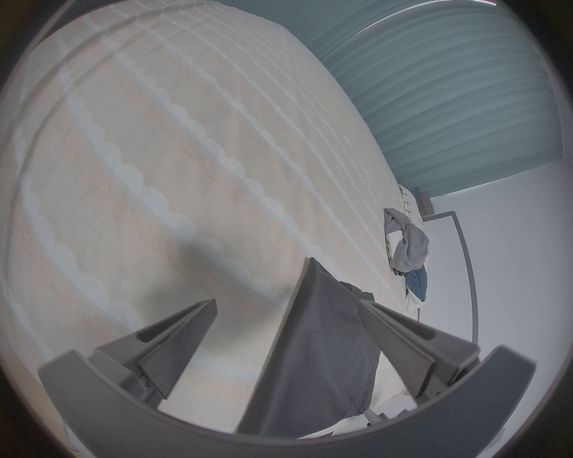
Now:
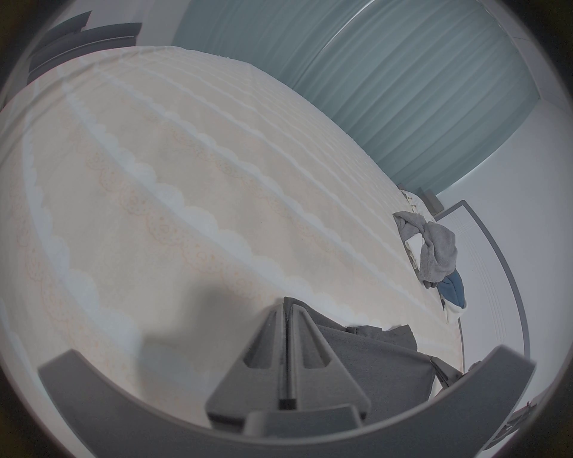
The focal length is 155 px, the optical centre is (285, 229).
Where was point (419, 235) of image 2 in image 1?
[400, 232]
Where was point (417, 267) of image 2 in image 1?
[391, 256]
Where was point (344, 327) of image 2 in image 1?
[338, 281]
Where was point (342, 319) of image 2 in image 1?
[335, 275]
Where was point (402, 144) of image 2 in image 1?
[413, 143]
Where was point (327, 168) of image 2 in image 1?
[342, 165]
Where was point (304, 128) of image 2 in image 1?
[330, 120]
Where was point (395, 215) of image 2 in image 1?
[385, 210]
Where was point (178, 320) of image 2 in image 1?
[267, 263]
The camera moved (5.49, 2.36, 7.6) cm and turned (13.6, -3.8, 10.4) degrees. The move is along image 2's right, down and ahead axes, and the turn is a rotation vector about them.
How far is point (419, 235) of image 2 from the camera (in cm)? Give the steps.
Match in image 1: (400, 232)
Lens distortion: too large to triangulate
Depth by eye ≈ 33.4 cm
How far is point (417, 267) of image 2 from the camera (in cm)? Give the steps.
Match in image 1: (391, 256)
Lens distortion: too large to triangulate
Depth by eye ≈ 29.9 cm
